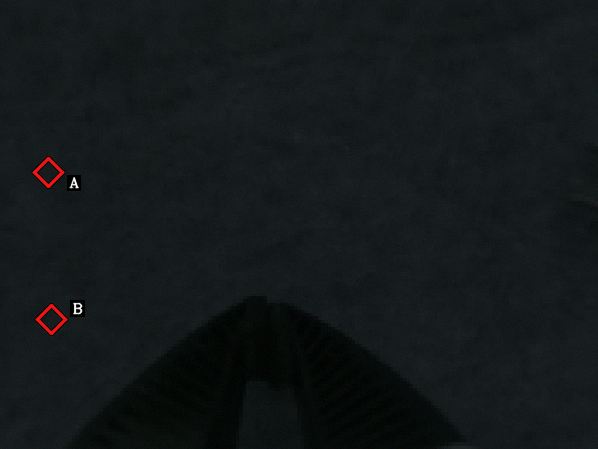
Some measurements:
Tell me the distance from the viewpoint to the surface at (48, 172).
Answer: approx. 132 millimeters
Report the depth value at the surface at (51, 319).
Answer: approx. 133 millimeters
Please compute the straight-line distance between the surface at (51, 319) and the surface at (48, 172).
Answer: approx. 37 millimeters
